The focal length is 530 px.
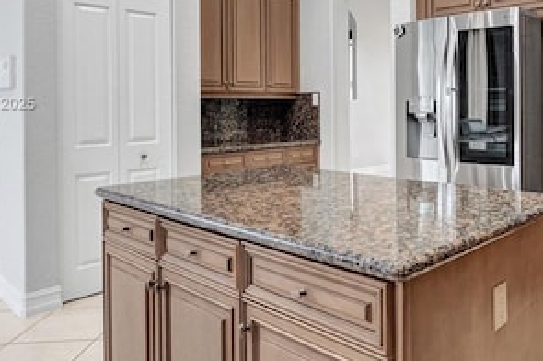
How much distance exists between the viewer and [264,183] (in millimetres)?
2204

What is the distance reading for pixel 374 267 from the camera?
3.56 feet

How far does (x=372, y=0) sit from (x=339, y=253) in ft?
24.2

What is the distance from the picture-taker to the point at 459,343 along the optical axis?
3.98 feet

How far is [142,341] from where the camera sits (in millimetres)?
2087

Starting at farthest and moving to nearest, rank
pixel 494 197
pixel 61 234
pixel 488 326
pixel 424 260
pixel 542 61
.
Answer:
pixel 61 234, pixel 542 61, pixel 494 197, pixel 488 326, pixel 424 260

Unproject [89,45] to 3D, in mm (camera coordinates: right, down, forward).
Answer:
(-1125, -887, 3623)

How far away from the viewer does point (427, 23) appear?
10.3ft

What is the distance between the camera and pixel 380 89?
8.05 meters

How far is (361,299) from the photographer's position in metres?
1.15

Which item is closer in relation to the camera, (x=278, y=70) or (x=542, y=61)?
(x=542, y=61)

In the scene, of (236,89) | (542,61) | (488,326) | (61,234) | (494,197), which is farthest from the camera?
(236,89)

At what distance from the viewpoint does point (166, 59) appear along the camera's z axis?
396 cm

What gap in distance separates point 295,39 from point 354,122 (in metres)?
2.85

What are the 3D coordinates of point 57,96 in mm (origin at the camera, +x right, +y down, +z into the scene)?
(-1256, -539, 3548)

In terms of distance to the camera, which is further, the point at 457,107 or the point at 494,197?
the point at 457,107

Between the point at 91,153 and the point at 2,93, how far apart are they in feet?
2.10

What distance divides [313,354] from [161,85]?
3.00 meters

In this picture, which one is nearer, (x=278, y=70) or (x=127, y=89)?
(x=127, y=89)

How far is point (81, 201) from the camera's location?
373 cm

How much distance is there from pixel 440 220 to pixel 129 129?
2.87 meters

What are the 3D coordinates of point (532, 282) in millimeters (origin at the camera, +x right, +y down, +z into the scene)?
(764, 303, 1476)

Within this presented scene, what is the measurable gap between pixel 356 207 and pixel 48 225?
2500 mm
